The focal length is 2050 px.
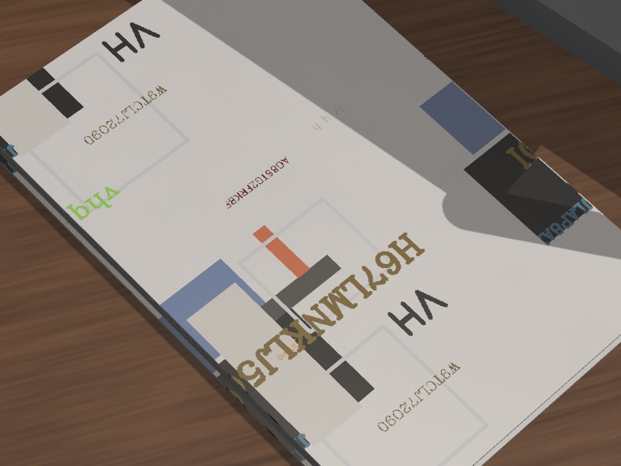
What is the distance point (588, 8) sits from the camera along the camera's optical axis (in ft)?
2.082

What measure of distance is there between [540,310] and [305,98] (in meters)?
0.096

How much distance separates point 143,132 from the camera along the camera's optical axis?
59.9cm

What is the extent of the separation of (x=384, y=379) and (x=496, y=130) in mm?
92

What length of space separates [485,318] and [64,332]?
11.8cm

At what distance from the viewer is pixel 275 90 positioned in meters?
0.611

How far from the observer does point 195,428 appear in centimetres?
56.2

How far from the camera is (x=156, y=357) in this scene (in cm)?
57.2

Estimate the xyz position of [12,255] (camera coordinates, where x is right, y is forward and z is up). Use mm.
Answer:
(-85, 584, -7)

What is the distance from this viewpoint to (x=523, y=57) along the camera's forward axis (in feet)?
2.097

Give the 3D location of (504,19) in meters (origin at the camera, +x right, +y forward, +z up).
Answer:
(0.061, 0.646, 0.067)

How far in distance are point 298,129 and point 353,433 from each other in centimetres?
9.9

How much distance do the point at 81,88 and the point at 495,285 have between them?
13.5cm

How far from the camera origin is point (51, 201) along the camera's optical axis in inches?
23.24

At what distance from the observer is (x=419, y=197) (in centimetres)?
59.7

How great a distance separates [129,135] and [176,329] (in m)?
0.062

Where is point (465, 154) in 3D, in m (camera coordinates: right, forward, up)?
(0.046, 0.607, 0.023)

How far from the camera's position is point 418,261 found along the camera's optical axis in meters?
0.586
